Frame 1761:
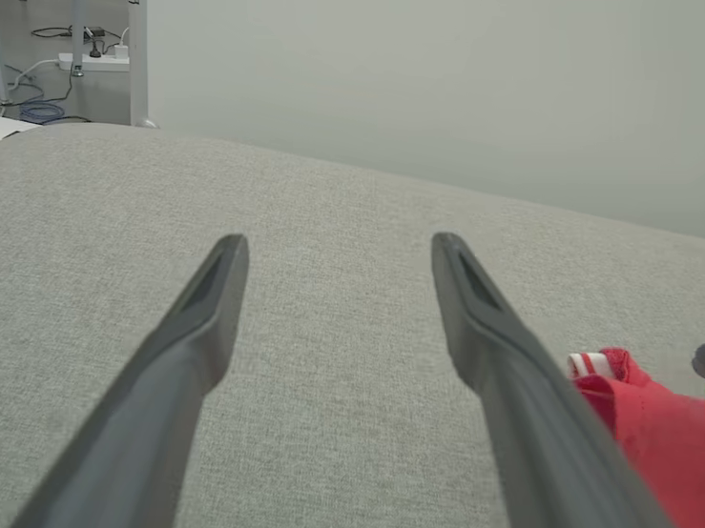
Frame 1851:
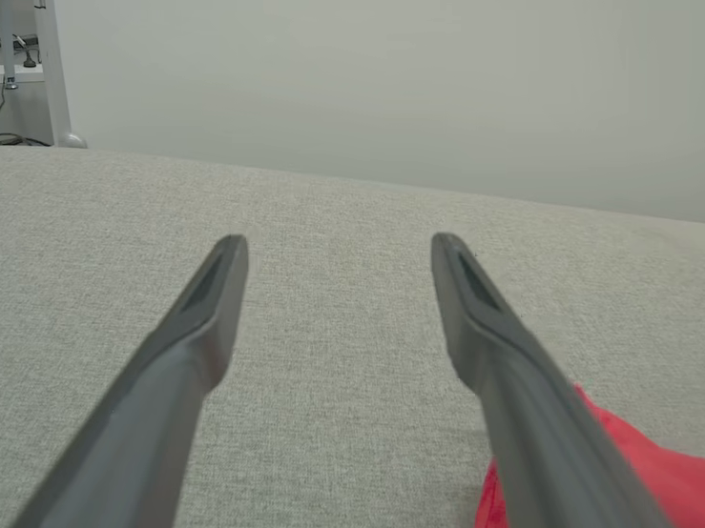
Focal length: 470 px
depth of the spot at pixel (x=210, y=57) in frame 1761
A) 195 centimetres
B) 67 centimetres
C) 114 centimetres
B)
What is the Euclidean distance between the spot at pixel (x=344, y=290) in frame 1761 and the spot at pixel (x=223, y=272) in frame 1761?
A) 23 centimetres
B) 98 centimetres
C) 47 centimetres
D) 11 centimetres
A)
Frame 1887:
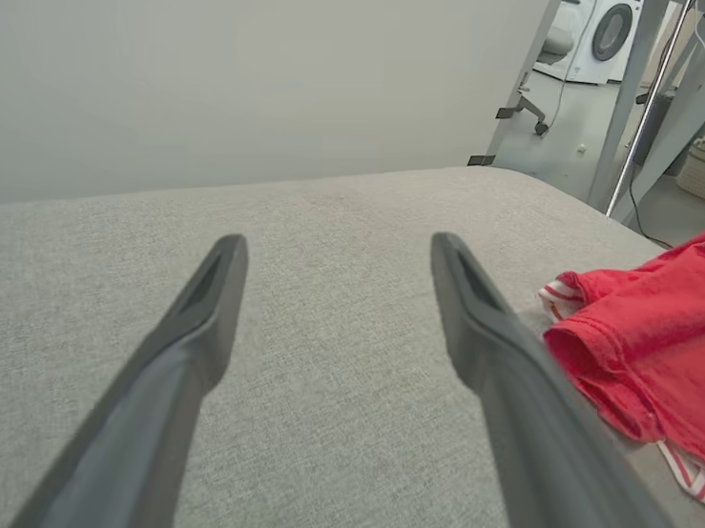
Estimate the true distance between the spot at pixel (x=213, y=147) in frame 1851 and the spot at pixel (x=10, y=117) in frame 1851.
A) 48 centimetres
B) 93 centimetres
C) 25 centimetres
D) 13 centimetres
B)
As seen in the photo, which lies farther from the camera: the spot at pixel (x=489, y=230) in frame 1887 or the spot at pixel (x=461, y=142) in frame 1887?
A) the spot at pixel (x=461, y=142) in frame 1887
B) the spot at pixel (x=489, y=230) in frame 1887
A)
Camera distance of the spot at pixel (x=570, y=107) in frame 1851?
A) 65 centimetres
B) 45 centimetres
A)
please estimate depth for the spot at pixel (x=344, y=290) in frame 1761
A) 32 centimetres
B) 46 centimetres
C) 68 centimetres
A)
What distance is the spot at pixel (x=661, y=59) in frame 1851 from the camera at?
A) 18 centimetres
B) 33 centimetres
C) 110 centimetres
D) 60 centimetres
D)
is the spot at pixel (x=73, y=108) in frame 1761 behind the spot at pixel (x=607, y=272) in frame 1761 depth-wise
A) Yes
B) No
A)
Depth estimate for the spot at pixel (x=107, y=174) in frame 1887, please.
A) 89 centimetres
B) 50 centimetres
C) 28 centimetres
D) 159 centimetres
B)
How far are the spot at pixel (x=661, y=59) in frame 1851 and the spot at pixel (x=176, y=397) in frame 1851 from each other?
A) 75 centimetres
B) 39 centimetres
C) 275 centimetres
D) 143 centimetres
A)
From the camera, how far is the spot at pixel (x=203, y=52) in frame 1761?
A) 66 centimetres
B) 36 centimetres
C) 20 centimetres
A)
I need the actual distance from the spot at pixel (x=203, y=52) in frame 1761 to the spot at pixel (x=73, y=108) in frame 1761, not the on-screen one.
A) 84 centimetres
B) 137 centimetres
A)
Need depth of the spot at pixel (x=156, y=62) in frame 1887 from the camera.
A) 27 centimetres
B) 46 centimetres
B)
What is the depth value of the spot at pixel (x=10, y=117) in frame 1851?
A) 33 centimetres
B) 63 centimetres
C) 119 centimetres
C)
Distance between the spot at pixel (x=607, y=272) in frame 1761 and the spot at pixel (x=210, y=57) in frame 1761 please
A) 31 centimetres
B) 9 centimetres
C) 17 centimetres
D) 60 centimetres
D)
